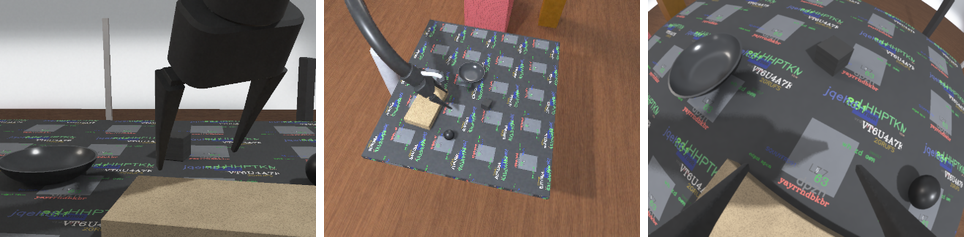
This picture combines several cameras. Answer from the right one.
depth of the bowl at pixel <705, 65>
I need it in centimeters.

Roughly 20.2 cm from the viewpoint.

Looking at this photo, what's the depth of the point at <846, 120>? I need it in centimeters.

18.7 cm, roughly.

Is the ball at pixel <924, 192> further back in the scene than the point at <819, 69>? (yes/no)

no

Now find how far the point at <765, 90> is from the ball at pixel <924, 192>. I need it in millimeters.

About 225 mm, straight-line.

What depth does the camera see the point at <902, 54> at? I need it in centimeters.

About 25.3 cm from the camera.

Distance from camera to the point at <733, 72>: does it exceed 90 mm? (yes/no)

yes

